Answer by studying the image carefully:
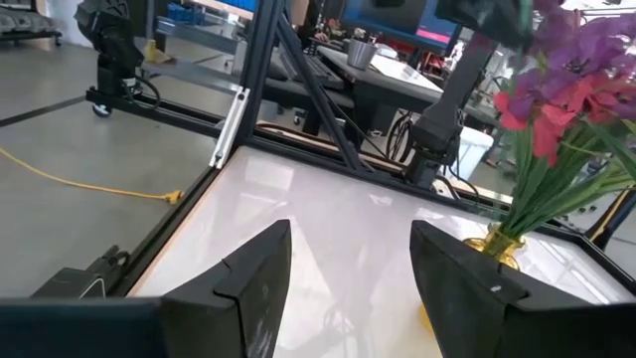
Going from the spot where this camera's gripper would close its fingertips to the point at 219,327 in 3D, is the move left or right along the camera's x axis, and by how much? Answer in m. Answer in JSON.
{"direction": "left", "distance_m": 0.027}

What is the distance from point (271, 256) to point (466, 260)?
47 mm

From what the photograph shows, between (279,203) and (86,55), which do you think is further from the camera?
(86,55)

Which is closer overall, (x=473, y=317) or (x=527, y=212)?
(x=473, y=317)

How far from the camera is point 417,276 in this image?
3.90 inches

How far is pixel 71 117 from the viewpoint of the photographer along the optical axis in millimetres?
2057

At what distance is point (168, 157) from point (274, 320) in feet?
7.02

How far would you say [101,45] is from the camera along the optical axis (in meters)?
0.52

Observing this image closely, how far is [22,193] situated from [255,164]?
57.98 inches

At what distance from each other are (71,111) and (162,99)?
2079mm

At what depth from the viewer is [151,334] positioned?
0.04 m

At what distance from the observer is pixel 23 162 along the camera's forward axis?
155.8 centimetres

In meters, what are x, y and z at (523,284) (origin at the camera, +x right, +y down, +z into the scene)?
(0.041, 0.021, 0.064)

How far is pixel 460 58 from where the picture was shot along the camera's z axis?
558mm

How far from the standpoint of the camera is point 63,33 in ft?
10.26

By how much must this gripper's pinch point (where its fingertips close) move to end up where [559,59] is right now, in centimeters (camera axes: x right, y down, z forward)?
(14.1, -9.7, 9.3)

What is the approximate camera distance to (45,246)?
3.969 ft

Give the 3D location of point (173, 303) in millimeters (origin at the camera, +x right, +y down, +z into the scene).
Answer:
(-18, 15, 38)

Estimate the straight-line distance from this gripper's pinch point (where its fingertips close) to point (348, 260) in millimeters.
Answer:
301

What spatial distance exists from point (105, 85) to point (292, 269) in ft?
1.58

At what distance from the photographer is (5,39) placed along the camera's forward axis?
2.69 metres

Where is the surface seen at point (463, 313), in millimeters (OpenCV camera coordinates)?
(33, 31, 75)

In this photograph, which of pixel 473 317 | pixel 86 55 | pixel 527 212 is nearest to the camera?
pixel 473 317

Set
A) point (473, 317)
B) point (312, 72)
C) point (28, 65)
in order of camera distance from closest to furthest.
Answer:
point (473, 317) → point (312, 72) → point (28, 65)

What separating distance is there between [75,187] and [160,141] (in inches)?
26.98

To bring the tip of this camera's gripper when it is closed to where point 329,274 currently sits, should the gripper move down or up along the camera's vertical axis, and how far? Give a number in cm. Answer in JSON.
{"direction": "down", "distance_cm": 8.8}

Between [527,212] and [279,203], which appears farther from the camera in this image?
[279,203]
